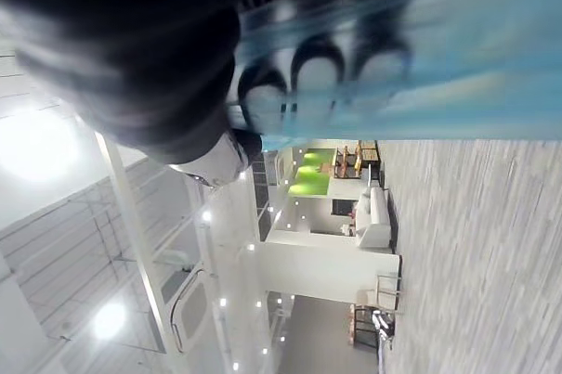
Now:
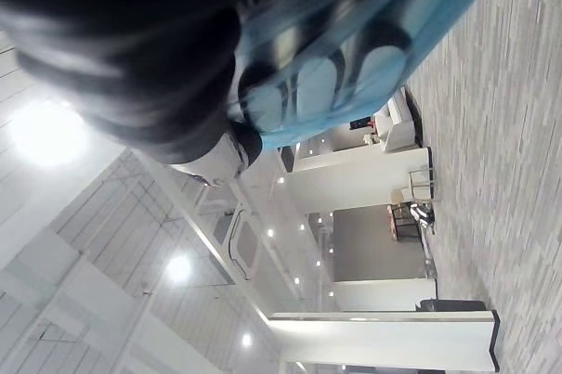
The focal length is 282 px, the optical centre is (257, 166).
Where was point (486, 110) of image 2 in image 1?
[456, 239]
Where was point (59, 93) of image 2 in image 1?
on the gripper
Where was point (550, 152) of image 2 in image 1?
[509, 300]
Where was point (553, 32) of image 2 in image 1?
[523, 189]
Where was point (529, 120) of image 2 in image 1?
[493, 261]
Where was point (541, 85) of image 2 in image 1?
[507, 233]
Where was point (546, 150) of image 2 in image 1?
[506, 297]
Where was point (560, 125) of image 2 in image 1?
[521, 277]
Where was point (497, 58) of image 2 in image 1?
[472, 195]
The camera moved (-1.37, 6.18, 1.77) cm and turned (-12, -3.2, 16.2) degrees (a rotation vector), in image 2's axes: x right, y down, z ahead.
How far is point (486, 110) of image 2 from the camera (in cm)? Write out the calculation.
In image 1: (456, 239)
Lens distortion: small
Corrected for the turn = (456, 239) rotated by (12, 3.2, -16.2) degrees = (483, 119)
Shift in y = 119 - 110 = 9 px, too small to triangulate
Estimated depth: about 212.2 cm
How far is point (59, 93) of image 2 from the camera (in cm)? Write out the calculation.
In image 1: it moves with the camera, so can't triangulate
Estimated depth: about 4.4 cm
